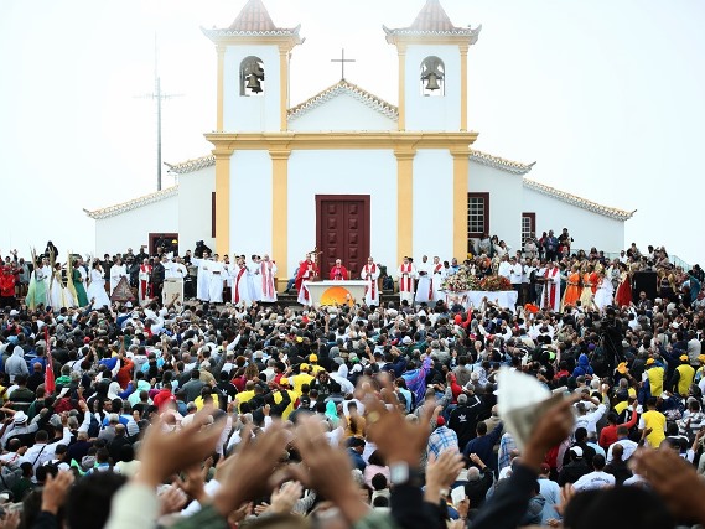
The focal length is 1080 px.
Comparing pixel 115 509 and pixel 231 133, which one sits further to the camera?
pixel 231 133

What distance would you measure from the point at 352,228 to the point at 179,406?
71.1 ft

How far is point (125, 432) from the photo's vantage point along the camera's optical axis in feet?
38.9

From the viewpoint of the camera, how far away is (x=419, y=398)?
15.2 metres

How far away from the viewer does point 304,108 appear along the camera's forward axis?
34.5 m

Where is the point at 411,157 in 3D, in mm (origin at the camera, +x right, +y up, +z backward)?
(1874, 3358, -34212)

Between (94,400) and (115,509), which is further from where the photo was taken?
(94,400)

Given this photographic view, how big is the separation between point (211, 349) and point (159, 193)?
2140 cm

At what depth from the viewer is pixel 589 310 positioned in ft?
83.7

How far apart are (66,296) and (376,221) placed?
10.1 metres

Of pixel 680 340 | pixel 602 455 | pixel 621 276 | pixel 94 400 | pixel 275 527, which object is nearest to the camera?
pixel 275 527

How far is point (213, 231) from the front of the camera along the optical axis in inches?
1445

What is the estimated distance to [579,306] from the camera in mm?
27775

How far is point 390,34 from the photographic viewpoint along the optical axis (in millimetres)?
34361

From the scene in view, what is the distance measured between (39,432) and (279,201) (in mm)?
23277

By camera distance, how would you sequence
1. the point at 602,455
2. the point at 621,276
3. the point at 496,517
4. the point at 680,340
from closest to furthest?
the point at 496,517 → the point at 602,455 → the point at 680,340 → the point at 621,276

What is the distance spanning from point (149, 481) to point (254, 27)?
32.3 meters

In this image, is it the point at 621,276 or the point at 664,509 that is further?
the point at 621,276

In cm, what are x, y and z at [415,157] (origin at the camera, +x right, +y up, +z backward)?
(199, 336, -3425)

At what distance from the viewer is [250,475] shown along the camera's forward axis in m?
3.27

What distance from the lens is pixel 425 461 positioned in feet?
39.7

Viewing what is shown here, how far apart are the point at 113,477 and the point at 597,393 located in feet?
35.5

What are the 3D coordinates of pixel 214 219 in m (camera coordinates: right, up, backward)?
(-4.64, 1.51, -36.57)
